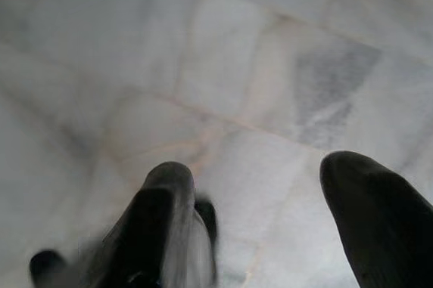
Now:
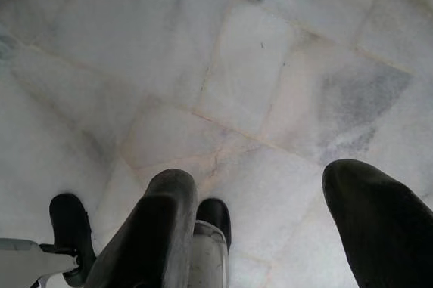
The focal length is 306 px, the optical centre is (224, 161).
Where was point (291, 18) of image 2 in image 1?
[260, 2]
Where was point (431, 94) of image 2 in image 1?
[401, 67]
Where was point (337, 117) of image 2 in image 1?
[313, 95]
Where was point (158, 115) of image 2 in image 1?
[137, 105]
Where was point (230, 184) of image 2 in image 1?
[213, 169]
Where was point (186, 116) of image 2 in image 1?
[165, 104]
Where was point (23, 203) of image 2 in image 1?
[5, 205]
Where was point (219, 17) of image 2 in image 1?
[190, 5]
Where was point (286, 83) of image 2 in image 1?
[261, 66]
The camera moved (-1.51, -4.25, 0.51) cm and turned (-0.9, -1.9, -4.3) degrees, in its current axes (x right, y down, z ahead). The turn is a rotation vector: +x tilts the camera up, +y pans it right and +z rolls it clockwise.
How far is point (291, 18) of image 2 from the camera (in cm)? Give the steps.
In image 1: (260, 2)
Lens distortion: small
Without the rotation = (260, 2) rotated by (0.9, 1.9, 4.3) degrees = (283, -1)
Disparity in y = -1 − 18 = -19 px
Pixels from centre = -1 − 161 = -162 px
Depth = (focal length × move down − pixels from centre × move ahead) ÷ disparity = (306 × (-4.25) − (-162) × 0.51) ÷ (-19) = (-1300.5 − (-82.62)) ÷ (-19) = -1217.88 ÷ (-19) = 64.1 cm
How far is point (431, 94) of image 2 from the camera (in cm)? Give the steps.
In image 1: (401, 67)
Lens distortion: small
Without the rotation = (401, 67) rotated by (0.9, 1.9, 4.3) degrees = (423, 74)
Disparity in y = 74 − 94 = -20 px
Pixels from centre = 74 − 161 = -87 px
Depth = (focal length × move down − pixels from centre × move ahead) ÷ disparity = (306 × (-4.25) − (-87) × 0.51) ÷ (-20) = (-1300.5 − (-44.37)) ÷ (-20) = -1256.13 ÷ (-20) = 62.8 cm
